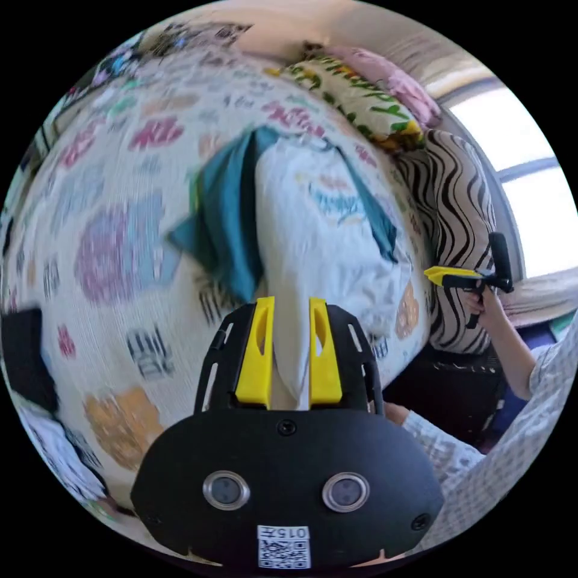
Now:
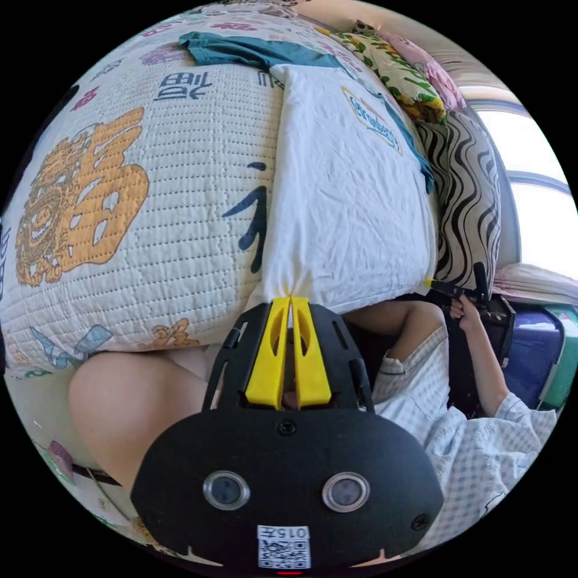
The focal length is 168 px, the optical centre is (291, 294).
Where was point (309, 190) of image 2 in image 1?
hidden
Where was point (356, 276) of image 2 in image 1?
hidden
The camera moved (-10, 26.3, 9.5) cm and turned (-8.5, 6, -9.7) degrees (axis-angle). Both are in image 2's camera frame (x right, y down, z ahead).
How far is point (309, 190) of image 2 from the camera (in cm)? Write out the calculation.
Same point in image 1: hidden, so can't triangulate
Depth ~ 15.6 cm
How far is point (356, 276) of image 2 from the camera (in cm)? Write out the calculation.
Same point in image 1: hidden, so can't triangulate
Depth ~ 22.0 cm
